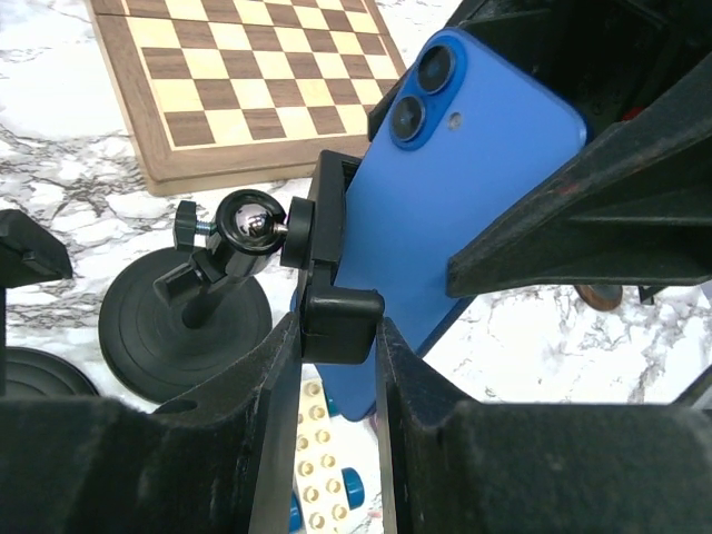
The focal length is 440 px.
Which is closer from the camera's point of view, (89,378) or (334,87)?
(89,378)

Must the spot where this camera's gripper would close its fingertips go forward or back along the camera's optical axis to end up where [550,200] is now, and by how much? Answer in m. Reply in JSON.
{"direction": "back", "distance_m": 0.042}

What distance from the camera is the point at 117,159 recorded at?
0.322 meters

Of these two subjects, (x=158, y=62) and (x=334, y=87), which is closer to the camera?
(x=158, y=62)

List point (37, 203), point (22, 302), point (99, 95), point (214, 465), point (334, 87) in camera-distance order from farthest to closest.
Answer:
point (334, 87) → point (99, 95) → point (37, 203) → point (22, 302) → point (214, 465)

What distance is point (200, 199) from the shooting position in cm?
34.2

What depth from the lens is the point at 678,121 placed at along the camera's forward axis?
9.3 centimetres

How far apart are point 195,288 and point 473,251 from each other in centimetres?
11.5

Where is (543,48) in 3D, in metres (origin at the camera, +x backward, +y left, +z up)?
(-0.164, -0.070, 0.085)

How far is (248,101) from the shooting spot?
364 mm

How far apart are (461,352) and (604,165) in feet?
1.066

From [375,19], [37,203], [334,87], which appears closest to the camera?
[37,203]

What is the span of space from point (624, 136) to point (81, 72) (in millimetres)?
380

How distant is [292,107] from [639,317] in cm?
50.1

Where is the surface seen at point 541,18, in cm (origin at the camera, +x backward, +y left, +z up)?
(-15.4, -6.5, 9.1)

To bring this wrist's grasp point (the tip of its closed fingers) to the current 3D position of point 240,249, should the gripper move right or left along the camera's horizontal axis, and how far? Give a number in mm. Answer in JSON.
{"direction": "left", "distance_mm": 36}

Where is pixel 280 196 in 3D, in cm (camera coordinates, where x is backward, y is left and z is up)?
(-37.6, 6.7, 6.6)

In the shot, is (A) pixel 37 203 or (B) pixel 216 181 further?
(B) pixel 216 181

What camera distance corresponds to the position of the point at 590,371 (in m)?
0.482

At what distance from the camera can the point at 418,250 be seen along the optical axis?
0.488 ft

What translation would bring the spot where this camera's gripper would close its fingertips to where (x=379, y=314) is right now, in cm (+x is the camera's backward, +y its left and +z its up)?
(1.4, -1.3, 0.6)

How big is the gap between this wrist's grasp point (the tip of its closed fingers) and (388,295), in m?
0.023

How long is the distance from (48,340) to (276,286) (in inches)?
6.01

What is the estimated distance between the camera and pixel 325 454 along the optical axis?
0.290 m

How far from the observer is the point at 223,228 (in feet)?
0.504

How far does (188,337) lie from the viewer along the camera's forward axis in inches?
11.33

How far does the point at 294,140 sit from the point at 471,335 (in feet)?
0.798
